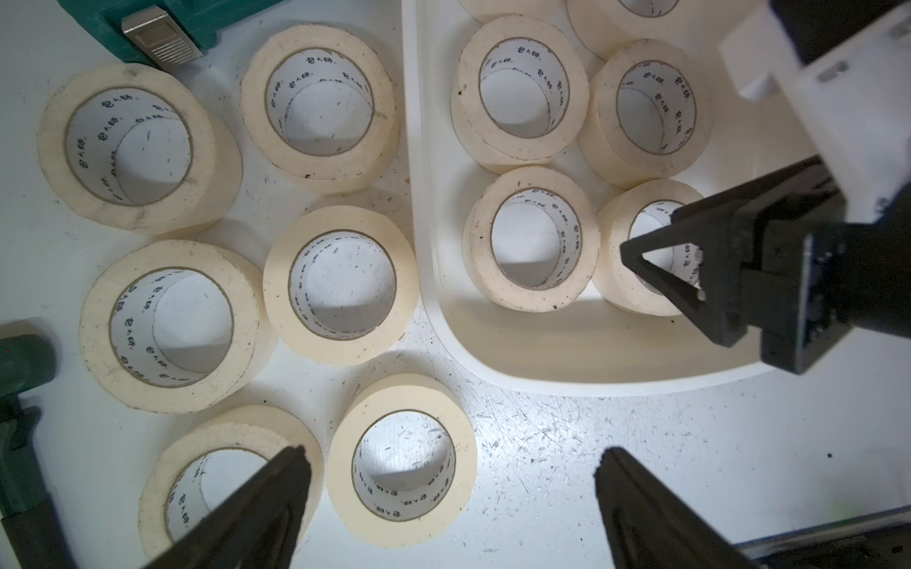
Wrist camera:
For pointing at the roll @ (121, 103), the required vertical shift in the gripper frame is up.
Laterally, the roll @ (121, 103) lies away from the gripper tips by 10 in left.
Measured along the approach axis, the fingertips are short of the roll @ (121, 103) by 8 in.
